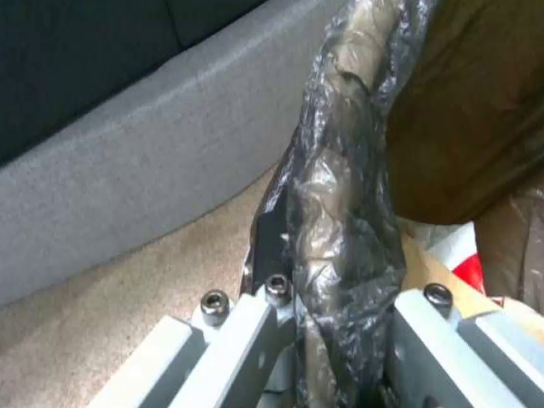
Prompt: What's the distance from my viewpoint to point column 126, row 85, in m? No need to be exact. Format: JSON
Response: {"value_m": 0.34}

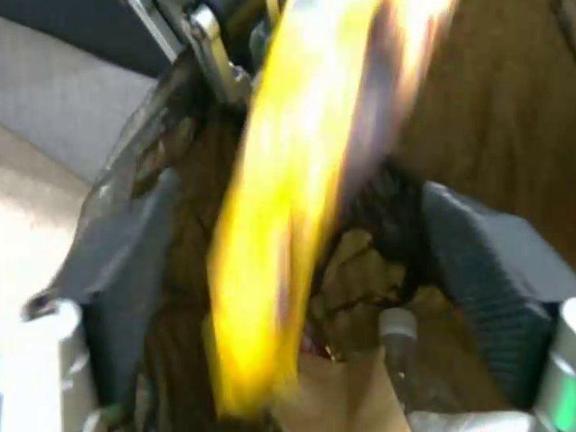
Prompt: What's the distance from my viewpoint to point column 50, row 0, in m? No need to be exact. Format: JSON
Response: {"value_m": 0.56}

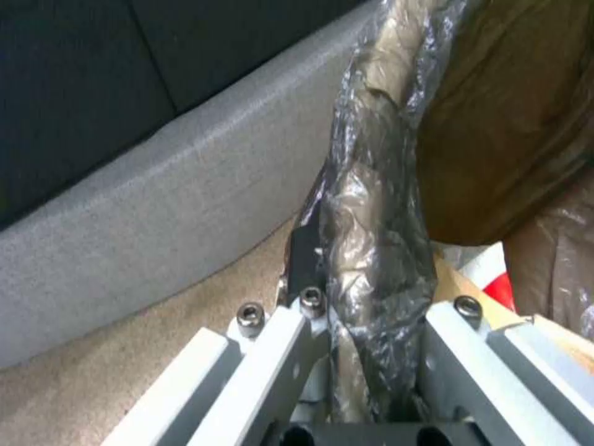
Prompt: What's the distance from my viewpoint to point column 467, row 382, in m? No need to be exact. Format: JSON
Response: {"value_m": 0.07}

